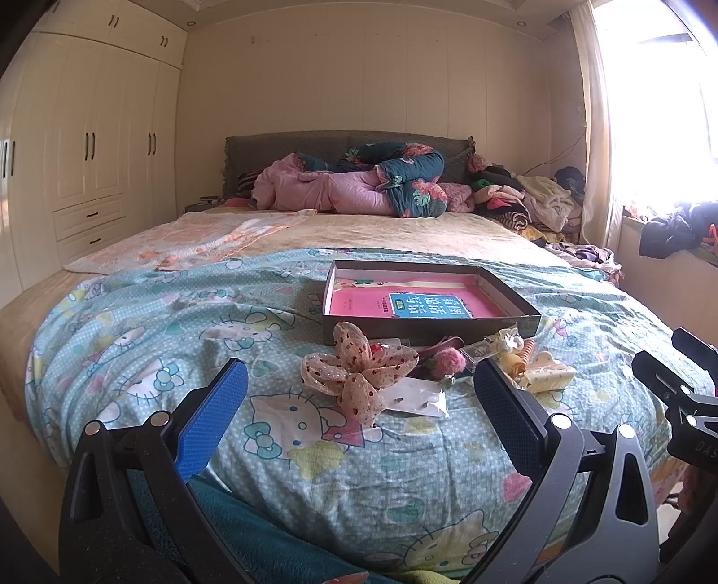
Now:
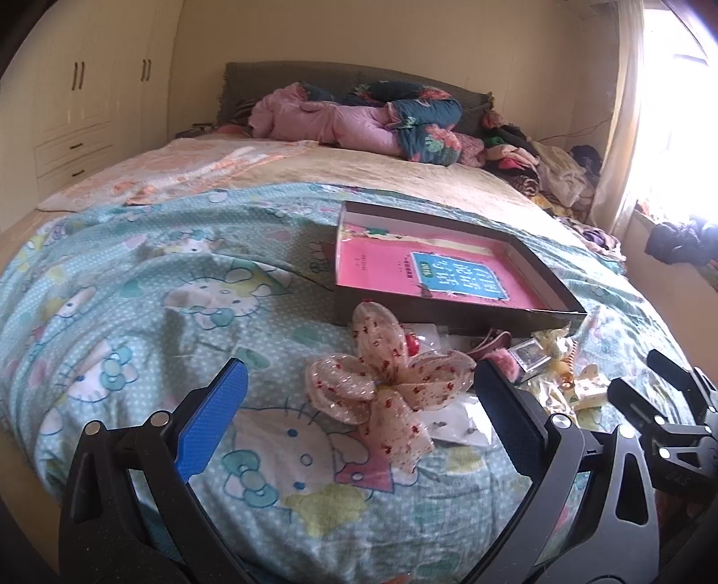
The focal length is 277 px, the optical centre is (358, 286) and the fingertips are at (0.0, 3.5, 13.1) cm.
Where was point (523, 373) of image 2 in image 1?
[471, 364]
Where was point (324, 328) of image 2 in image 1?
[318, 347]
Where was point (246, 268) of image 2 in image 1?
[261, 312]
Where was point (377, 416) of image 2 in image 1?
[347, 389]
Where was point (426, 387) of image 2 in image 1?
[381, 370]
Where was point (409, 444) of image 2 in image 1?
[369, 405]
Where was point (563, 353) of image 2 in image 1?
[512, 348]
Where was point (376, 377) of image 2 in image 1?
[348, 368]
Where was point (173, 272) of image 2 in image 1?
[206, 316]
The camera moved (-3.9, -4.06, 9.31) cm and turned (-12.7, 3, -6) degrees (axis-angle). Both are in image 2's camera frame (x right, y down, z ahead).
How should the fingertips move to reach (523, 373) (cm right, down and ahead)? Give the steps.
Match in image 1: (471, 364)
Lens distortion: too large to triangulate
Estimated depth ≈ 19.5 cm
Right of the camera ≈ 14.0 cm
Down from the camera ≈ 7.3 cm
Offset = (right, down, depth) - fingertips = (14.0, 7.3, 19.5) - (0.0, 3.5, 13.1) = (14.0, 3.8, 6.4) cm
Is that point where the fingertips would close? no
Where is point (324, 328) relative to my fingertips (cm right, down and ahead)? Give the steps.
Match in image 1: (318, 347)
Lens distortion: small
Corrected for the turn = (318, 347) rotated by (12.7, -3, 6) degrees = (301, 280)
Shift in y = 280 - 328 = -48 px
Pixels from centre = 280 - 286 = -6 px
Depth = (focal length · move down - pixels from centre · move ahead) / shift = (277 · (-4.06) - (-6) · 9.31) / (-48) = (-1124.62 - (-55.86)) / (-48) = -1068.76 / (-48) = 22.3 cm
Right of the camera = (x - centre x) · depth / focal length = (324 - 358) · 22.3 / 277 = -2.7 cm
Down from the camera = (y - centre y) · depth / focal length = (328 - 286) · 22.3 / 277 = 3.4 cm
Offset = (right, down, depth) - fingertips = (-2.7, 3.4, 22.3) - (0.0, 3.5, 13.1) = (-2.7, -0.1, 9.2) cm
Is that point where the fingertips would close? no
